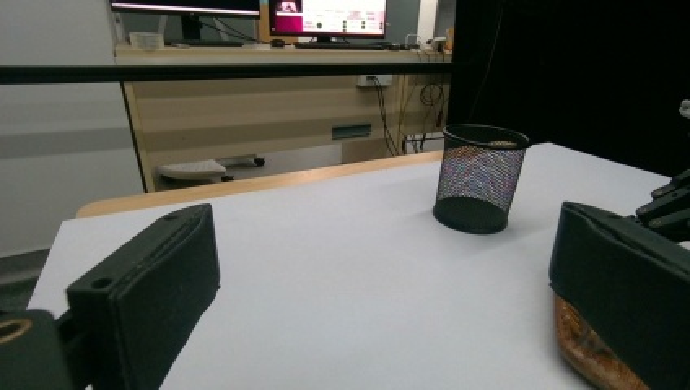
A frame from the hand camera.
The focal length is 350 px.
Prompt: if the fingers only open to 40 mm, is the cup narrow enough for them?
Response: no

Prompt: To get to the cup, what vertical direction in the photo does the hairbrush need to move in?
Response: up

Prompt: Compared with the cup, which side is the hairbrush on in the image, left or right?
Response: right

